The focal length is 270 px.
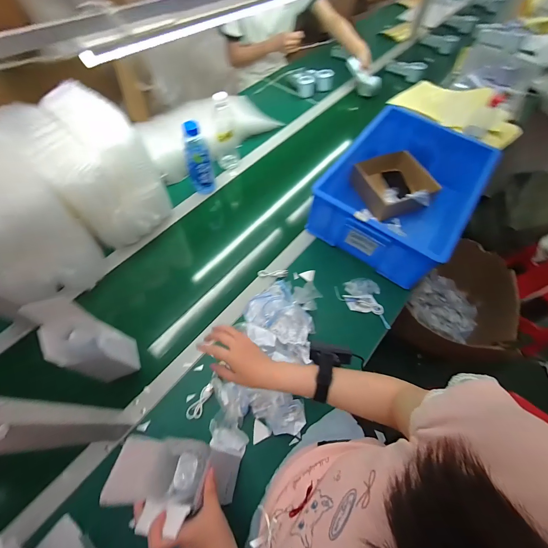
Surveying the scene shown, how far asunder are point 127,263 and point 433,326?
1.338 m

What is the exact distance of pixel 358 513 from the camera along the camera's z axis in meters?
0.217

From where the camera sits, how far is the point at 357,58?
43.61 inches

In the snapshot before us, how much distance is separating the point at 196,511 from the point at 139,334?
782 mm

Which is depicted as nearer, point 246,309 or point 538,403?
point 246,309

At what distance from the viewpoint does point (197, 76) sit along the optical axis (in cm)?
146.8

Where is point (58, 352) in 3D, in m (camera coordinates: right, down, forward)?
(-0.356, 0.130, 0.449)

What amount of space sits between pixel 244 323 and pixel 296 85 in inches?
39.63

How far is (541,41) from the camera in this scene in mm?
1319

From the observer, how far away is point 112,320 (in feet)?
2.878

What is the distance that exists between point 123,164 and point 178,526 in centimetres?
66.7

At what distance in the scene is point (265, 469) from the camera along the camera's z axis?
0.517 meters

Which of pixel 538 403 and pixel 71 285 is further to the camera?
pixel 538 403

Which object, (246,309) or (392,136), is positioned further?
(392,136)

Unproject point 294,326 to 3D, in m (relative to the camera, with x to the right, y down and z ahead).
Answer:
(0.047, 0.119, 0.618)

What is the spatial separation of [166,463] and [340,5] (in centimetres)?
251.4

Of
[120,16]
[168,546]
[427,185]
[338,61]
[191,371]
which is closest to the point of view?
[168,546]

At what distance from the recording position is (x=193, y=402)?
1.902 feet

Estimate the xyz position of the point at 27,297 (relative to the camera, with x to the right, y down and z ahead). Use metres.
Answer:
(-0.530, 0.051, 0.584)

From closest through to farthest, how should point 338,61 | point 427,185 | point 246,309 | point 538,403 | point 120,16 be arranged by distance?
point 120,16
point 246,309
point 427,185
point 538,403
point 338,61

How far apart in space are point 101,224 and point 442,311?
1.497m

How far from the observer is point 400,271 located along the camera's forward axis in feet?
2.250

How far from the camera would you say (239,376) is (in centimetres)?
44.6
